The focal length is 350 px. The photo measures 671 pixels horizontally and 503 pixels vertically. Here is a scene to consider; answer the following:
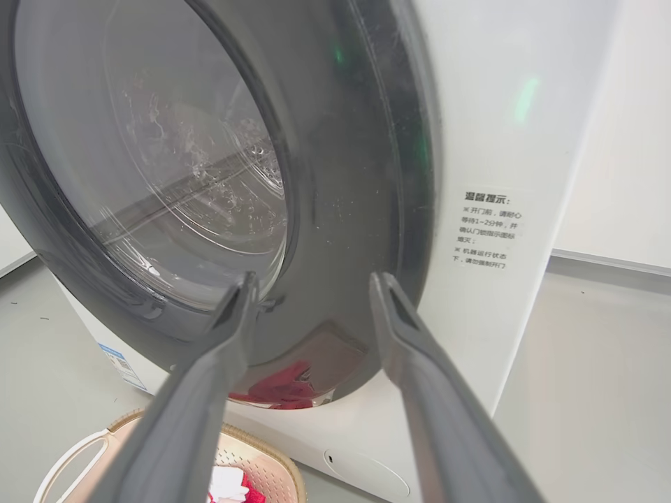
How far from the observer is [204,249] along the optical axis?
0.357 m

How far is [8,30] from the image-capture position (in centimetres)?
23.8

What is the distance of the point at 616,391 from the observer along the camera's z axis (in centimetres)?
58.8

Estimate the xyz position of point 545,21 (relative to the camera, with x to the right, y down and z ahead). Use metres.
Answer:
(0.080, -0.088, 0.142)

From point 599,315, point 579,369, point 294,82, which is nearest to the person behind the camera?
point 294,82

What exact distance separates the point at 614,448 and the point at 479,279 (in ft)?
1.709

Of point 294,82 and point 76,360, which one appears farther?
point 76,360

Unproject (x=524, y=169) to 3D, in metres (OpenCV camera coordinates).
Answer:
(0.088, -0.038, 0.172)

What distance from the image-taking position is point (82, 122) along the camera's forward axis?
12.00 inches

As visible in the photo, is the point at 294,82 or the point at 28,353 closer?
the point at 294,82

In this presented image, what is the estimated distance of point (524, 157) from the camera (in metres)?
0.169

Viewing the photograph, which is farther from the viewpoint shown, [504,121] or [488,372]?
[488,372]

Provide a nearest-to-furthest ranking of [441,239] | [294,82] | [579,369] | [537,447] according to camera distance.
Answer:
[294,82], [441,239], [537,447], [579,369]

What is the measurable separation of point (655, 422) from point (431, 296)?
1.926ft

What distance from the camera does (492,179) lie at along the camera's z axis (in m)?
0.179

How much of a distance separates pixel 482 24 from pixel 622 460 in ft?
2.068

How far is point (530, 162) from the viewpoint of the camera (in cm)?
16.9

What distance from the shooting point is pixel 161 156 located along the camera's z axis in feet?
1.030

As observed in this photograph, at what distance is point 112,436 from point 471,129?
0.501 metres

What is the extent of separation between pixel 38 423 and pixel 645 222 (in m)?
1.200

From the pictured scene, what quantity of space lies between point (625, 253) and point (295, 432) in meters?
0.753

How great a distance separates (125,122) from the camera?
0.303 metres

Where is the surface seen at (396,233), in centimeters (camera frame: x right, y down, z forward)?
(2.8, -0.9, 16.3)
